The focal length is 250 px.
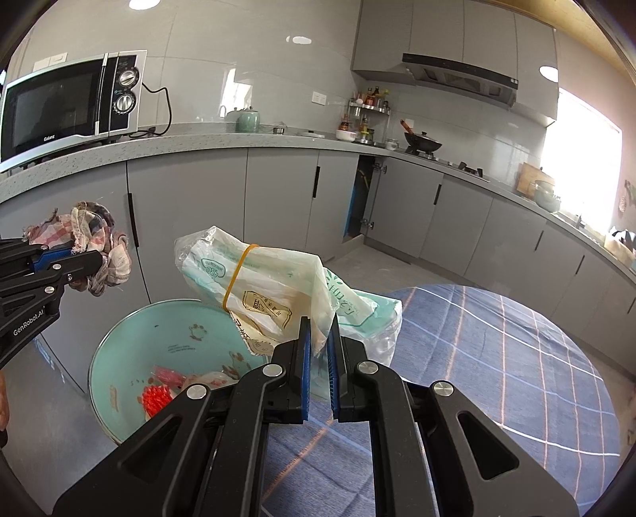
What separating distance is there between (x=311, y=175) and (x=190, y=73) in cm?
83.7

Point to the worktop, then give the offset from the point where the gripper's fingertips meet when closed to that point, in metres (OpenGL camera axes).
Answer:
(199, 141), offset (-0.306, 0.352, -0.415)

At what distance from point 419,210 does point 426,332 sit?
1537mm

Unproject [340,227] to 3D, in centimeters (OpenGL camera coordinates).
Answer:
(16.2, 20.5, -149.1)

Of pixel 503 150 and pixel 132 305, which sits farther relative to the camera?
pixel 503 150

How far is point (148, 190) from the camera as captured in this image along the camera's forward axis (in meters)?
0.506

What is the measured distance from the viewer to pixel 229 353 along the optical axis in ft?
1.078

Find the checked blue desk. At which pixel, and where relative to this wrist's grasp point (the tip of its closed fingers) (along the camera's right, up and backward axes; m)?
(497, 358), offset (0.260, -0.103, -0.128)

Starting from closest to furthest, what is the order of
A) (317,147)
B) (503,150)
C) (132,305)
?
(132,305), (317,147), (503,150)

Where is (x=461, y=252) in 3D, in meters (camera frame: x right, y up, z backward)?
(1.052, 0.061, -1.536)

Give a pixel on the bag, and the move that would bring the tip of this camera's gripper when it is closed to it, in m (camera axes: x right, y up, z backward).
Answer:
[270, 286], offset (-0.026, 0.022, -0.010)

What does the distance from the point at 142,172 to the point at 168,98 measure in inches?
27.56

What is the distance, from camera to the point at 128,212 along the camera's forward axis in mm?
484

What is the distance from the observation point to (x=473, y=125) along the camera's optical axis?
155.6 cm

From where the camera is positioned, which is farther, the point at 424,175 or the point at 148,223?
the point at 424,175

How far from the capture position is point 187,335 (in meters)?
0.320

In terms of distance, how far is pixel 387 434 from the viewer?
0.047 meters

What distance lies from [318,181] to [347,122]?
4.019 feet

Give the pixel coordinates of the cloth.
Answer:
(99, 247)

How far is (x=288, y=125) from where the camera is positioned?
1.525 meters

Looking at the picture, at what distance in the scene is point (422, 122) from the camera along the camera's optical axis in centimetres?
181.9
